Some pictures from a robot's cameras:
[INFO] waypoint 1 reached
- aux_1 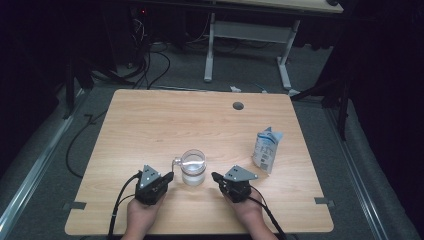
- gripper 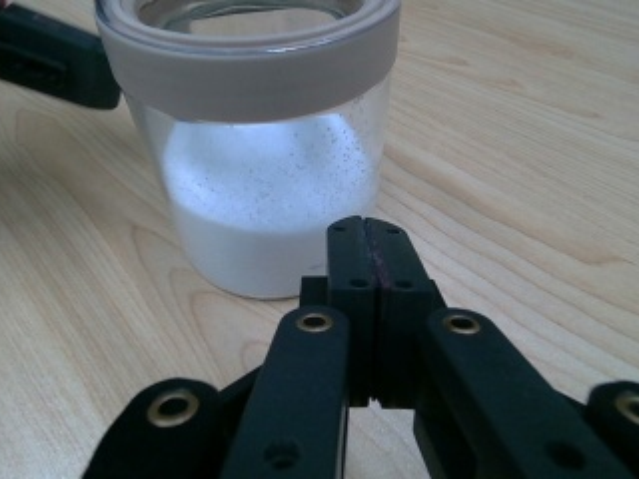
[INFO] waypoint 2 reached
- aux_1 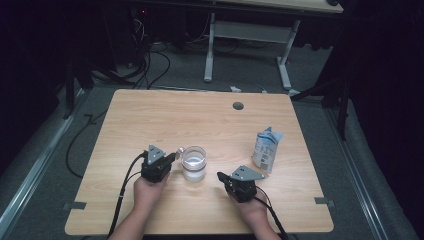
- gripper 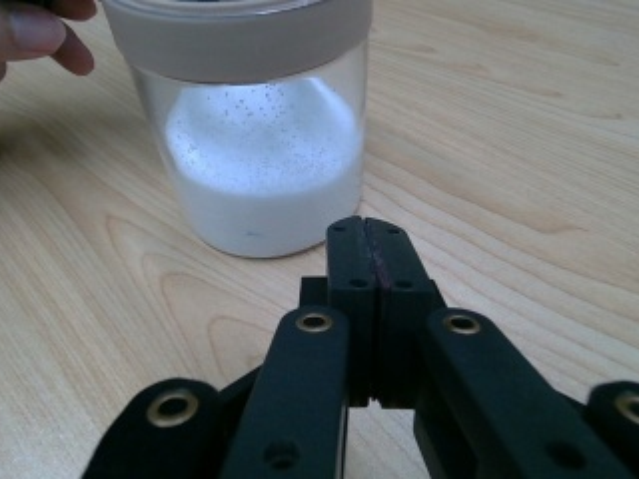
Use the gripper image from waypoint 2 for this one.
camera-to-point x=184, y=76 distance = 11.1 cm.
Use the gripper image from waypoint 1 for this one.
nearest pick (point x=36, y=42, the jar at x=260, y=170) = The jar at x=260, y=170.
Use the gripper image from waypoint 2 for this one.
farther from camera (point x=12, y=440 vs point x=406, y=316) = Point x=12, y=440.
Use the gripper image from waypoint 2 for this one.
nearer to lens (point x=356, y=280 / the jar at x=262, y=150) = Point x=356, y=280.
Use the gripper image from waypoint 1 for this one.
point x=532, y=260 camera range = 16.9 cm.
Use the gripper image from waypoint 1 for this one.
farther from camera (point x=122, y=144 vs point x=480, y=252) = Point x=122, y=144.
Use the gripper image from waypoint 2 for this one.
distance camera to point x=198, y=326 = 15.2 cm.
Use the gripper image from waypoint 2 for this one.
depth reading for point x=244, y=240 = 15.9 cm.
